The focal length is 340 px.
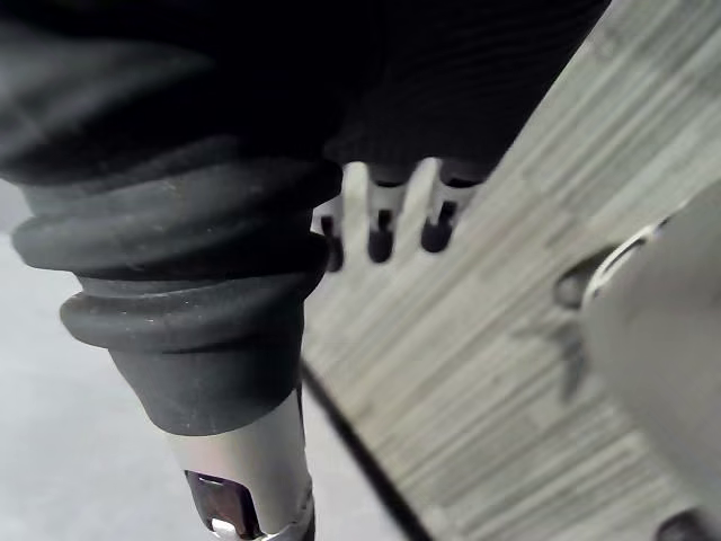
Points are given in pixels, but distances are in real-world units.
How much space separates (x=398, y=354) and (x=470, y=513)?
0.325 meters

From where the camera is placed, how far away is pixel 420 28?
0.164 feet

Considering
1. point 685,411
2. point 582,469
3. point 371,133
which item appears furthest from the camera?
point 582,469

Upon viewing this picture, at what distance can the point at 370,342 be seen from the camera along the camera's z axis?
0.775 m

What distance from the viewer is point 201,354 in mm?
66

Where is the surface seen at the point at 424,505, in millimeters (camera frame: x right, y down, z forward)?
(144, 446, 687)

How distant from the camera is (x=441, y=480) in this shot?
2.253ft

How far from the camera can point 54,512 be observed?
0.359 metres

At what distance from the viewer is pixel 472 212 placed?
64.3 cm

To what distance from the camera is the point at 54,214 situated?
0.051 metres

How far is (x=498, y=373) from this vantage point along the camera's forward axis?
625mm

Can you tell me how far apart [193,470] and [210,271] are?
0.070 meters

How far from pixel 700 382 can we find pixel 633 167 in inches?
20.52

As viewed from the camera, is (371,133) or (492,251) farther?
(492,251)

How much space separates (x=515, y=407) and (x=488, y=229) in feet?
1.067

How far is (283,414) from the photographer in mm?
89

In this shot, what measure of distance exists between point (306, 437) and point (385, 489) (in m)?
0.188

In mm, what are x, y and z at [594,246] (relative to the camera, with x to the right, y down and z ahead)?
(380, -60, 537)

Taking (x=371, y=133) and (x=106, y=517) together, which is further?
(x=106, y=517)

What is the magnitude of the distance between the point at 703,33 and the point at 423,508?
0.912 metres

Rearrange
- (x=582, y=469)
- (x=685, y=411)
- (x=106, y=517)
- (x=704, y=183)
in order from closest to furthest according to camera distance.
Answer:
(x=685, y=411) → (x=106, y=517) → (x=704, y=183) → (x=582, y=469)

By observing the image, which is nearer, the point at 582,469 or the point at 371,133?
the point at 371,133

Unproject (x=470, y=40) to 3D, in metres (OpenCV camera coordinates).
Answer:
(0.021, -0.044, 0.061)
